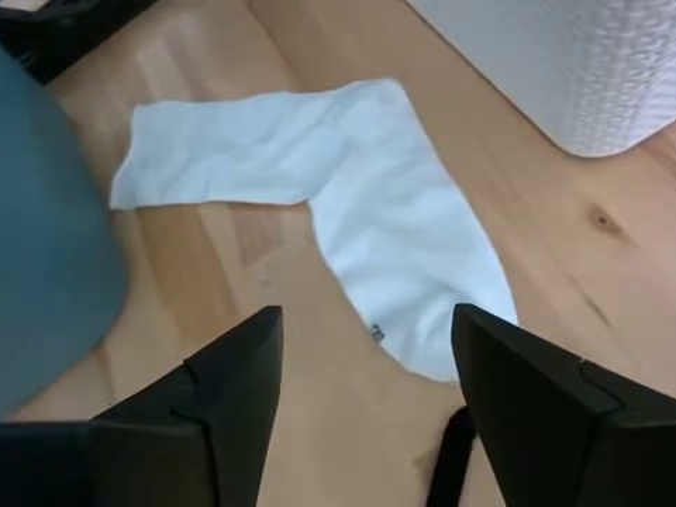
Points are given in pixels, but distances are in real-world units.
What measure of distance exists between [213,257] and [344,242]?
0.275 feet

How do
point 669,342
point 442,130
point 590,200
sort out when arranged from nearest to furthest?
1. point 669,342
2. point 590,200
3. point 442,130

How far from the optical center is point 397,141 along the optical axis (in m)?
0.257

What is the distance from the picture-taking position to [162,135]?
32.5 centimetres

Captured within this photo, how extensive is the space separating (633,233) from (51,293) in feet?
0.906

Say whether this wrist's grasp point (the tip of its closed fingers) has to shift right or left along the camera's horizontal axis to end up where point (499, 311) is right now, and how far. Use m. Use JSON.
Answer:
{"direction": "right", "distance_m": 0.060}

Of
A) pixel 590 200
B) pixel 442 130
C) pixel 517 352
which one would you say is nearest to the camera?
pixel 517 352

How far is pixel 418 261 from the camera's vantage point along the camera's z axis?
224 mm

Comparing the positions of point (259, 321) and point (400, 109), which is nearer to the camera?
point (259, 321)

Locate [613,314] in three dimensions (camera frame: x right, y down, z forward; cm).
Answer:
(11.5, 2.6, 19.2)

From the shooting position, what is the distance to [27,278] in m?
0.214

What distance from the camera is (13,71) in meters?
0.311

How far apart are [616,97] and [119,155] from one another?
0.317 meters

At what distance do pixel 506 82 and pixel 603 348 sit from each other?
13.4 centimetres

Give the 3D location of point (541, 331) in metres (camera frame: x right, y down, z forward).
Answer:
(0.088, 0.034, 0.199)

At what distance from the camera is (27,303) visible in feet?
0.718

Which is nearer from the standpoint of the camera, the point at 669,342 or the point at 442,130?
the point at 669,342

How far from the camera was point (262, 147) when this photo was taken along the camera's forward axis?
11.46 inches

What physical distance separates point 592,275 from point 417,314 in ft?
0.255

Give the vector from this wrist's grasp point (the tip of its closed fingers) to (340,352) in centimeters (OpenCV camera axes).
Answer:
(-0.9, 3.0, 11.6)

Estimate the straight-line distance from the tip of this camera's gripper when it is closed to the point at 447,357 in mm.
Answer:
99

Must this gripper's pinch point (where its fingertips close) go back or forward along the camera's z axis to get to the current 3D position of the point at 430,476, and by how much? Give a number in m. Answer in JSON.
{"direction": "forward", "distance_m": 0.082}

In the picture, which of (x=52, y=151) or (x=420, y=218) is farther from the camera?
(x=52, y=151)

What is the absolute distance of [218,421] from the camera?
0.207 ft

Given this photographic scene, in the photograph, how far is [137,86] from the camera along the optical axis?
1.199 feet

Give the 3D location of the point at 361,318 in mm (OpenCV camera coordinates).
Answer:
(11, 32, 227)
